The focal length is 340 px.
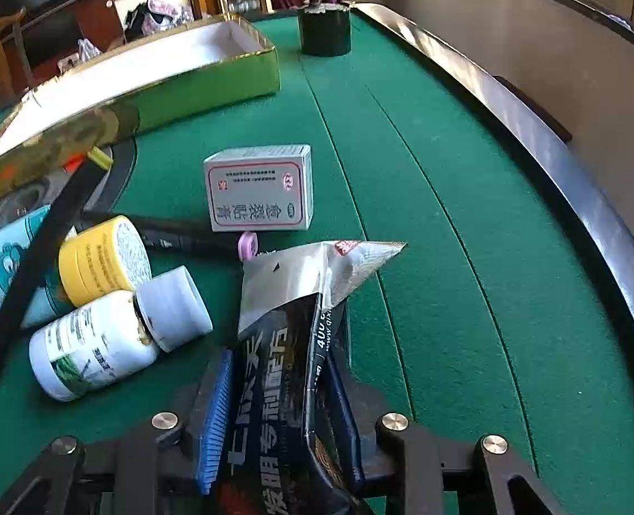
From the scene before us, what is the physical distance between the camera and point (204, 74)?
0.763 feet

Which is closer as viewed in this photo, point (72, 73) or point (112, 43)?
point (72, 73)

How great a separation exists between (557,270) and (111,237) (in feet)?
0.733

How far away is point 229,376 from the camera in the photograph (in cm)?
9.7

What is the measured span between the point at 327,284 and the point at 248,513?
2.89 inches

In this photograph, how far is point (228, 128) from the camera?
0.242 m

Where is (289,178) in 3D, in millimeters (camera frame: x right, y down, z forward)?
(-11, -34, 143)

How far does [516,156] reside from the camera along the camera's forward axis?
212mm

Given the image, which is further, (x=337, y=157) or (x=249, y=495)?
(x=337, y=157)

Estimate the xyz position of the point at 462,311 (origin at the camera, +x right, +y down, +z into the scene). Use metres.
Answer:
(0.067, 0.024, 0.143)

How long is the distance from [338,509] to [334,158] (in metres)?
0.191

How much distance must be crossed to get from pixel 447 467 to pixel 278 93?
291 mm

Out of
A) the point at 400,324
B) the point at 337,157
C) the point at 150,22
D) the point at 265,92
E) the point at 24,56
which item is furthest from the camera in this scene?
the point at 150,22

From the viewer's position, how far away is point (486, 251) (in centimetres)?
16.3

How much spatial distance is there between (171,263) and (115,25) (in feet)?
7.488

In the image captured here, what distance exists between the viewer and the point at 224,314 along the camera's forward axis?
0.147 m

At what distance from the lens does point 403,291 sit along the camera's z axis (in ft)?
0.495

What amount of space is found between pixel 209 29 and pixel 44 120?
257mm

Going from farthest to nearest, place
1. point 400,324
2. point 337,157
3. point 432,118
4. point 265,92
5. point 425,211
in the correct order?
point 265,92 → point 432,118 → point 337,157 → point 425,211 → point 400,324

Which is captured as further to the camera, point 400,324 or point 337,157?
point 337,157

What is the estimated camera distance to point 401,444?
6.9 centimetres

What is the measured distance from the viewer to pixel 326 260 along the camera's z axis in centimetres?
11.0

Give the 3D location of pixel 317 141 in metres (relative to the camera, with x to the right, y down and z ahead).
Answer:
(0.002, -0.079, 0.223)
